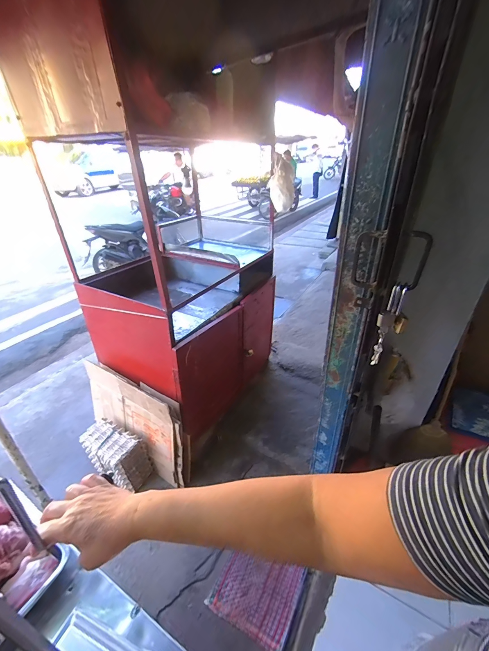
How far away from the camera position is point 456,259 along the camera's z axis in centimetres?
119.7

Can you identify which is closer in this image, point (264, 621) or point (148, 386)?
point (264, 621)

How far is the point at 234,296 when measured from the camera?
5.094 ft

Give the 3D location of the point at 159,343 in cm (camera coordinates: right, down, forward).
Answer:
(-37.1, 7.9, 122.4)

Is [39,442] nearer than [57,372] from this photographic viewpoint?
Yes

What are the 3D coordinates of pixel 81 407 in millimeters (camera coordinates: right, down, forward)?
(-1099, 554, 1902)

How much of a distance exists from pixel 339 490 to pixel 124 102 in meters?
1.01

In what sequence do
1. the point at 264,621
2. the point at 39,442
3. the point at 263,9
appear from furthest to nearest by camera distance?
the point at 39,442 → the point at 263,9 → the point at 264,621

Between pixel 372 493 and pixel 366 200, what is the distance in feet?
1.78

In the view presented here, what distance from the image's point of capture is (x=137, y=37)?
4.746 feet

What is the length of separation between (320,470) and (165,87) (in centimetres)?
225.7

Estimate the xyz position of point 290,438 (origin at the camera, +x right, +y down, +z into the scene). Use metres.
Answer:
(0.269, 0.657, 1.629)

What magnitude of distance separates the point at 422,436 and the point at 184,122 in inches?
65.47

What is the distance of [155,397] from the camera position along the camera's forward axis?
1.29 metres

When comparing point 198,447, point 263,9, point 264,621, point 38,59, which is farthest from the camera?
point 198,447

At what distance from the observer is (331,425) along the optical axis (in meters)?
1.03

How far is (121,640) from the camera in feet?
1.66

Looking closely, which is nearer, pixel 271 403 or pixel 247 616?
pixel 247 616

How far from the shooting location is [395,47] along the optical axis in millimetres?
454

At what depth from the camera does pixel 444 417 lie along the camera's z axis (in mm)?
1373

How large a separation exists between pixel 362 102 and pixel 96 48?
2.317 feet

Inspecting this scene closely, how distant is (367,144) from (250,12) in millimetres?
1159

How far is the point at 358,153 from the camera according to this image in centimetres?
55.7
